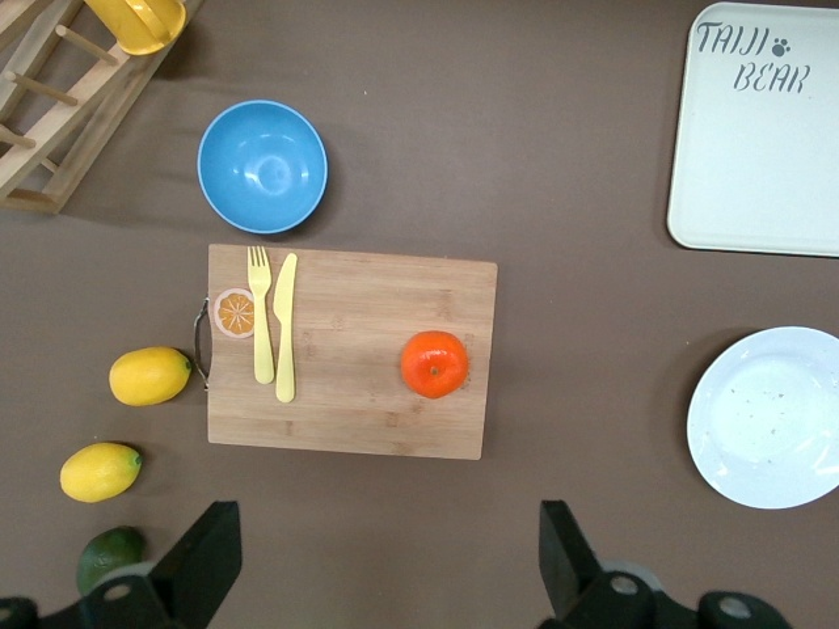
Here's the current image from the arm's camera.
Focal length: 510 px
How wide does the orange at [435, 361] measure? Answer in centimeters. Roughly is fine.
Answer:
7 cm
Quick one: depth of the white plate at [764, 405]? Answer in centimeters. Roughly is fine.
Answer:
62 cm
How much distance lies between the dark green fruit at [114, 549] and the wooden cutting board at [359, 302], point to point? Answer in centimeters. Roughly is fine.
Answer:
40 cm
